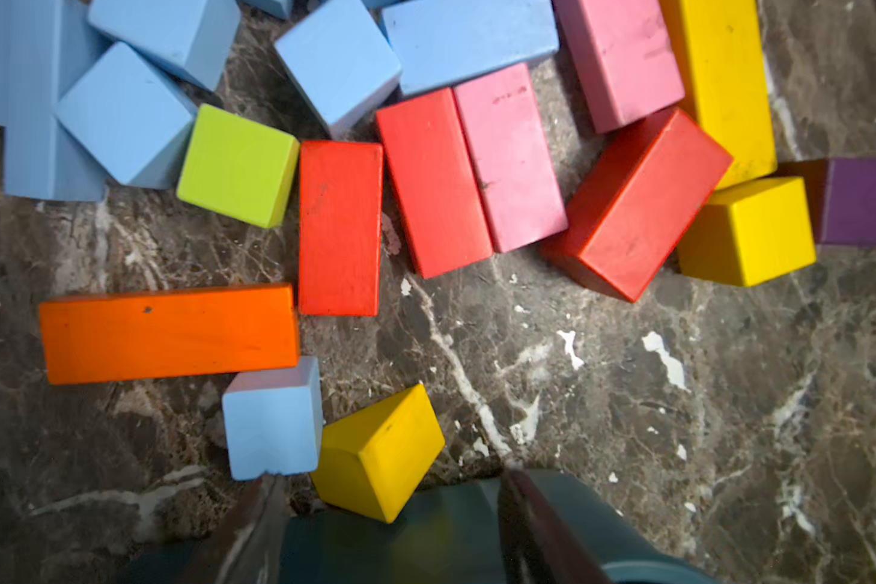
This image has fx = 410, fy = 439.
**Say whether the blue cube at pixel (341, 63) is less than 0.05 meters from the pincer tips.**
no

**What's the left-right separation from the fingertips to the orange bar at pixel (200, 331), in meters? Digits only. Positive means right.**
-0.068

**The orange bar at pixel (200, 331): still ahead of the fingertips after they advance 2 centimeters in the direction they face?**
yes

